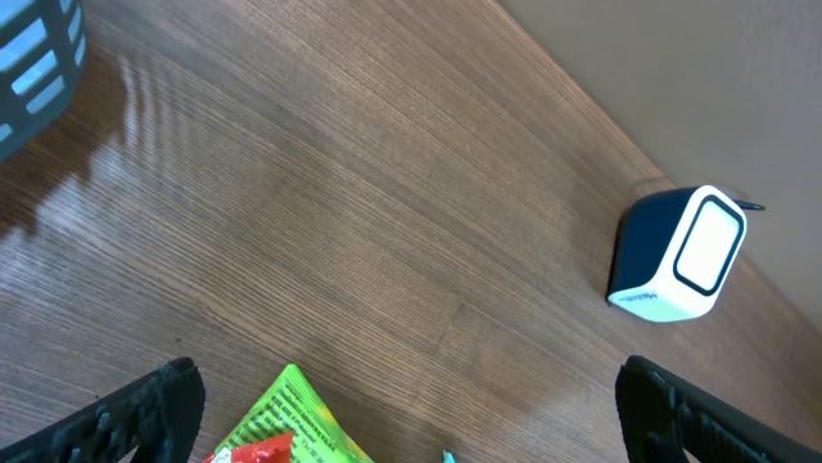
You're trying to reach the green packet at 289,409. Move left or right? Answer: Should be left.
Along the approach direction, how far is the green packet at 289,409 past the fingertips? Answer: Still 9.5 cm.
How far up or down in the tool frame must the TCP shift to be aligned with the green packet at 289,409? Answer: It's 11.9 cm down.
